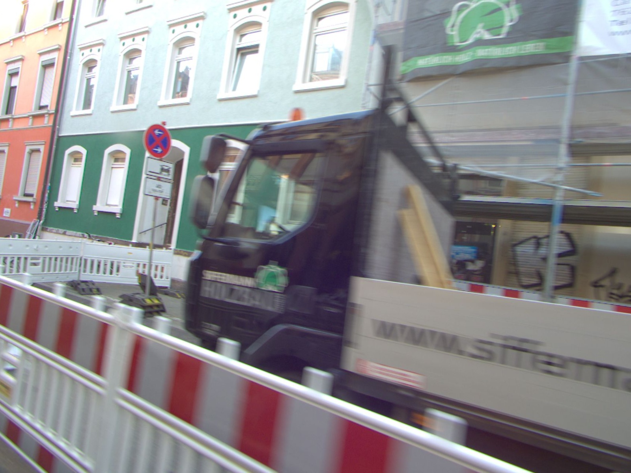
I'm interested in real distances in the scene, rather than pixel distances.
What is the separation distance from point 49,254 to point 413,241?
879 cm

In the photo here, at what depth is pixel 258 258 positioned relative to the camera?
288 centimetres

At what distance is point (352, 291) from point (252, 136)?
1595 millimetres

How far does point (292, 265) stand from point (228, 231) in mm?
727

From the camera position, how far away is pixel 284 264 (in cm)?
266

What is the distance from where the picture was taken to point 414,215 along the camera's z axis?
2716 mm

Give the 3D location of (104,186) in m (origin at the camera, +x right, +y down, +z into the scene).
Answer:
(-6.81, -1.57, 12.29)

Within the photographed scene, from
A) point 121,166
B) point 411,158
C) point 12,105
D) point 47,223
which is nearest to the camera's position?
point 411,158

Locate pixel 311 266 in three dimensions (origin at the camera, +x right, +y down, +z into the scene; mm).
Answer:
(-25, 200, 2692)

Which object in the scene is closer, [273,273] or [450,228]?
[273,273]

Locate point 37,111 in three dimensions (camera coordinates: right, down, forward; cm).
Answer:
(-1100, -477, 1497)

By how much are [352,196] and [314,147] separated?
496 mm

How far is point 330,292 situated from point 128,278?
8.59m

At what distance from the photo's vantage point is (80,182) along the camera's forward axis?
42.1 feet

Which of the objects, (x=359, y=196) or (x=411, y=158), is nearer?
(x=359, y=196)

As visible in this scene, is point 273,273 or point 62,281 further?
point 62,281

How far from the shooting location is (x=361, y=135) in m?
2.67

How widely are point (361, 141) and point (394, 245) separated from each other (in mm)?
697

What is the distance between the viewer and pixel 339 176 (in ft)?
8.78

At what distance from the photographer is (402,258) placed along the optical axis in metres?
2.80

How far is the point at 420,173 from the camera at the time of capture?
306 cm

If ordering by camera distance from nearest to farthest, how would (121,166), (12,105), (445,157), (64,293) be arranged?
(445,157)
(64,293)
(121,166)
(12,105)

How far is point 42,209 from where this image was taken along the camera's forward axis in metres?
13.7
